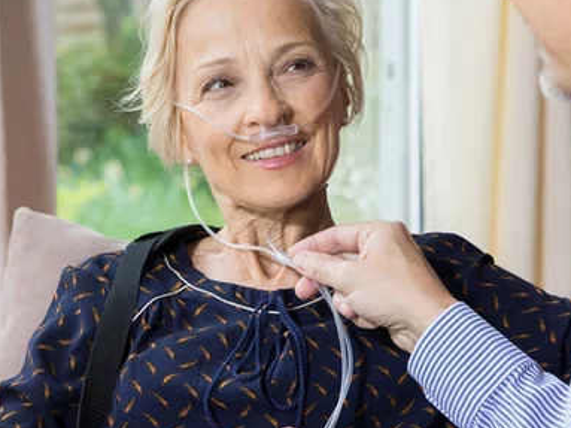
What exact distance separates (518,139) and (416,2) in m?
0.56

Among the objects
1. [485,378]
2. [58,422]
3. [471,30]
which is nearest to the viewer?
[485,378]

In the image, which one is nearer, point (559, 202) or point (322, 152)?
point (322, 152)

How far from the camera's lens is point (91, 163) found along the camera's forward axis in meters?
3.37

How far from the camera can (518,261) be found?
304 centimetres

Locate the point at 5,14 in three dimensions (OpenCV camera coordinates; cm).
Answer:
(-57, -41, 249)

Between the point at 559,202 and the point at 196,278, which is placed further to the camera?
the point at 559,202

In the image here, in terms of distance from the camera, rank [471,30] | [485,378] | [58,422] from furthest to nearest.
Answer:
1. [471,30]
2. [58,422]
3. [485,378]

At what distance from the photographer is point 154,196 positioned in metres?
3.50

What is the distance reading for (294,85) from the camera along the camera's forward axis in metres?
1.77

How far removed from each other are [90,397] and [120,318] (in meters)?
0.12

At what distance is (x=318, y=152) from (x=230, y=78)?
0.55 ft

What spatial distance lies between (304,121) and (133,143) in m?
1.75

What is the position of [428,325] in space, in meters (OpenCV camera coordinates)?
(0.18, 0.14, 1.47)

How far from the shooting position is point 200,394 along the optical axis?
1622 mm

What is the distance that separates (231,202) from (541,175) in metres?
1.46

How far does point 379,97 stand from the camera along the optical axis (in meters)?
3.54

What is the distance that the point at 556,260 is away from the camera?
3.07 metres

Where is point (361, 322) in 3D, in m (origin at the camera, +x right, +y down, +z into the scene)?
(0.10, 0.15, 1.62)

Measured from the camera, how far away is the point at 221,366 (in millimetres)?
1641

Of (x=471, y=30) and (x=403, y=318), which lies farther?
(x=471, y=30)

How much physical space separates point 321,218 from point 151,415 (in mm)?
399

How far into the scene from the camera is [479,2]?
9.96ft
